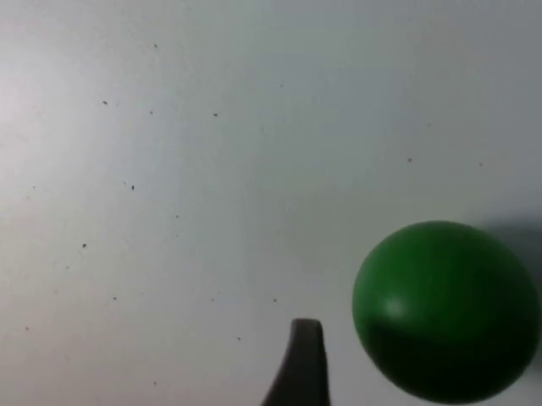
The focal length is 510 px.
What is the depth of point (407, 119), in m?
0.150
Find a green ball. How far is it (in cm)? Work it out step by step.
Position in the image: (445, 309)
Edge pixels: (376, 365), (518, 259)
Apparent size = sqrt((518 - 376)^2 + (365 - 259)^2) = 177 px
Actual size ≈ 4.1 cm
Depth = focal length * actual size / apparent size = 510 * 4.1 / 177 = 11.8 cm
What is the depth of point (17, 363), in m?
0.216
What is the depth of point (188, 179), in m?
0.178
